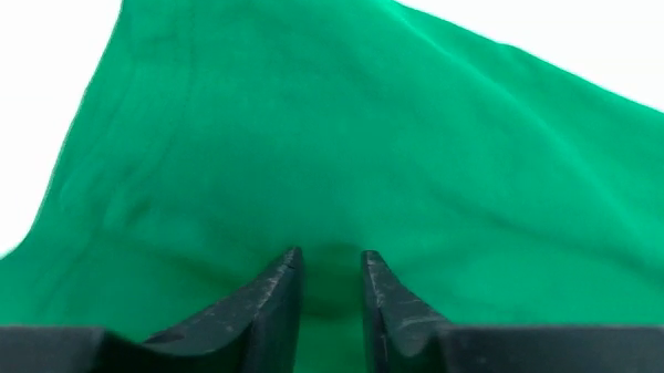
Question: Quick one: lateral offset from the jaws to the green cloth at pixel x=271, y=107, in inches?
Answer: 0.8 inches to the left

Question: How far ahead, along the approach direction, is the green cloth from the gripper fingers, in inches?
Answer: around 1.8 inches

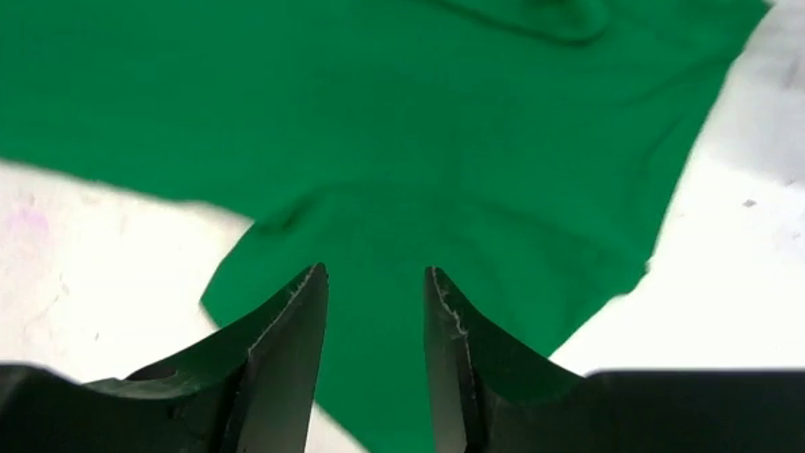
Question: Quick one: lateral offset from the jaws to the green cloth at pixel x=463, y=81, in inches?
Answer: 1.6 inches to the right

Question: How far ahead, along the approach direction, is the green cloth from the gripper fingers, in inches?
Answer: around 6.1 inches

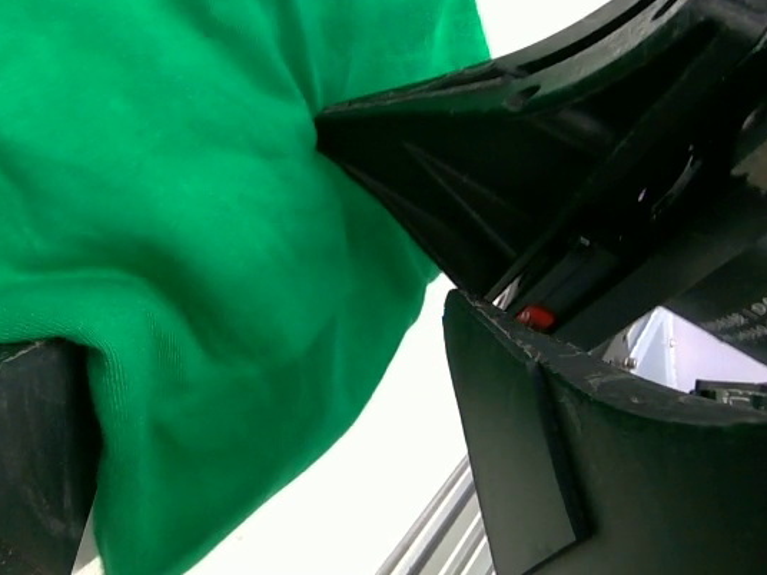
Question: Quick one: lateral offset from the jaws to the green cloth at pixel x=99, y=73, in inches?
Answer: 1.6 inches to the left

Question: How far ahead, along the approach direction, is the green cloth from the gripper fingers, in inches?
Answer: around 0.9 inches

